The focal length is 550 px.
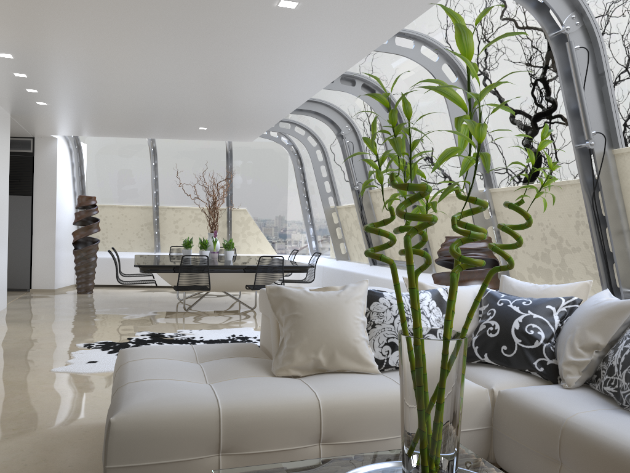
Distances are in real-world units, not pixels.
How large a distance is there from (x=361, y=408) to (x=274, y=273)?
4.87 meters

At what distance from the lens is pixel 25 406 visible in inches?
147

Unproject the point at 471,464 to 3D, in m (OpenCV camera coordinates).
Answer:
(0.55, 0.81, 1.93)

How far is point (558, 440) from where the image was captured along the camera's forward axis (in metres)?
2.34

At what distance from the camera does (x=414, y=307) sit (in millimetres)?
1537

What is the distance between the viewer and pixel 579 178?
4.26 meters

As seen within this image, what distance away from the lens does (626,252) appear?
4.29 meters

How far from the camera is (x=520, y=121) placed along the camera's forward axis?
5.15m

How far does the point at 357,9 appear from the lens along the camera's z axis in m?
4.07

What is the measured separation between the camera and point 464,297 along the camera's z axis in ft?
11.2

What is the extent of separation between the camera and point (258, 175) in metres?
11.6

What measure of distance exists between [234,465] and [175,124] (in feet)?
23.3

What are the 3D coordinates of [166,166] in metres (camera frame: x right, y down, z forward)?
(-3.11, -1.46, 11.42)

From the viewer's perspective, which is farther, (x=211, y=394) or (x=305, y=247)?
(x=305, y=247)

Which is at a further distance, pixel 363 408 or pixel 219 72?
pixel 219 72

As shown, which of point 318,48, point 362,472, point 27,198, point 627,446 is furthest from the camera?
point 27,198

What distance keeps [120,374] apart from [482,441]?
190cm

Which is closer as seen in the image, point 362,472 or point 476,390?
point 362,472

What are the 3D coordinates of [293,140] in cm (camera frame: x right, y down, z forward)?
(-44, -195, 1105)

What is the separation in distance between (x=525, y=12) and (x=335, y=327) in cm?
324

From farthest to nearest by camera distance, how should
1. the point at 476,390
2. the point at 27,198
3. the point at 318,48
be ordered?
1. the point at 27,198
2. the point at 318,48
3. the point at 476,390

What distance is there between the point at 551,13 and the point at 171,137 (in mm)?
7099

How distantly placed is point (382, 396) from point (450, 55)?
160 inches
